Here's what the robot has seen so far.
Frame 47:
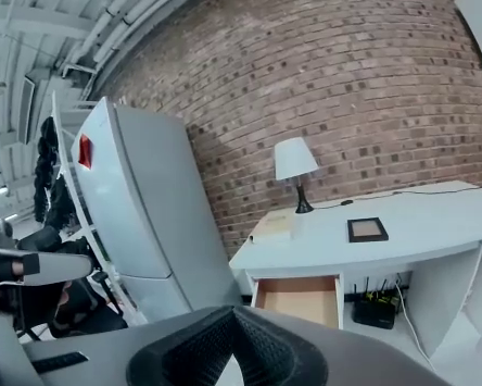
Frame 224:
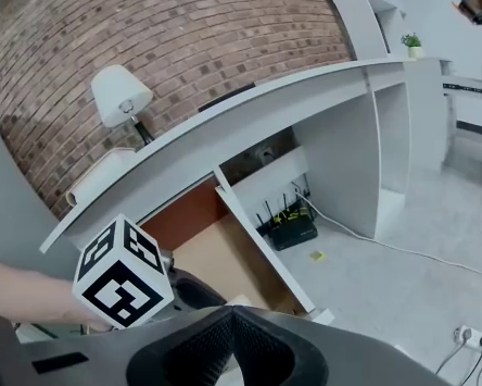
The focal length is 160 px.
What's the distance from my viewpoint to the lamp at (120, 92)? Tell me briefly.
Roughly 439 mm.
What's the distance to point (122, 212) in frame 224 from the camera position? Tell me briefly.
I'd say 249 mm.
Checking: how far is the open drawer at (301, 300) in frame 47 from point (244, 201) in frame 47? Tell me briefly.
Around 694 mm, point to point.
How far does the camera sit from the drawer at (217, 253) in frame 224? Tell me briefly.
It's 348 mm away.
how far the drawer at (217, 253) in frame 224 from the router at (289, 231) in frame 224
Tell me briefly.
That's roughly 658 mm.
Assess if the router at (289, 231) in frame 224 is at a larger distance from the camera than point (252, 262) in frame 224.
yes
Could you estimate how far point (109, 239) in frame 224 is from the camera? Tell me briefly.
I'd estimate 113 mm.
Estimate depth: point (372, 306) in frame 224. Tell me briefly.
About 430 mm.
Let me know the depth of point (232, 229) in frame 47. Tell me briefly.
About 1151 mm.
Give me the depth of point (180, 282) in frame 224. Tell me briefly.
About 191 mm.
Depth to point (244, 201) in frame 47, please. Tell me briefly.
Roughly 1080 mm.
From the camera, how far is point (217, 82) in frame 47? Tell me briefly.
That's 989 mm.
